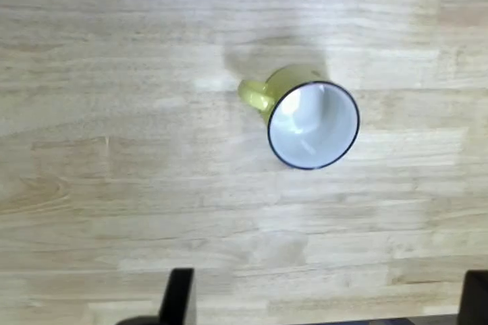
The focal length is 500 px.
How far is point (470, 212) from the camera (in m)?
0.698
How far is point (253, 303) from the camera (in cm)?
74.4
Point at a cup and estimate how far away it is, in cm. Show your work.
Pixel: (312, 126)
Endpoints: (279, 68), (335, 162)
Size in the image = sqrt((335 - 279)**2 + (162 - 68)**2) = 109 px
Real size ~ 11.9 cm
Depth = focal length * real size / size in the image = 500 * 11.9 / 109 = 54.6 cm
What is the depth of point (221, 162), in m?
0.609
